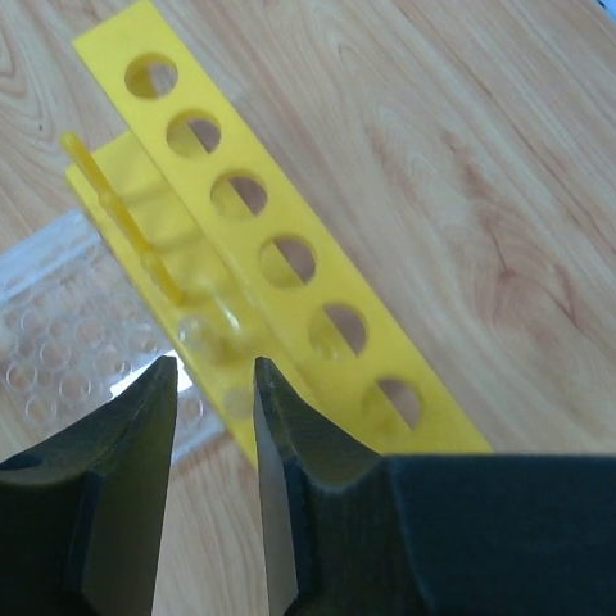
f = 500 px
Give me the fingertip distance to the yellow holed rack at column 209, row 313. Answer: 4.4 inches
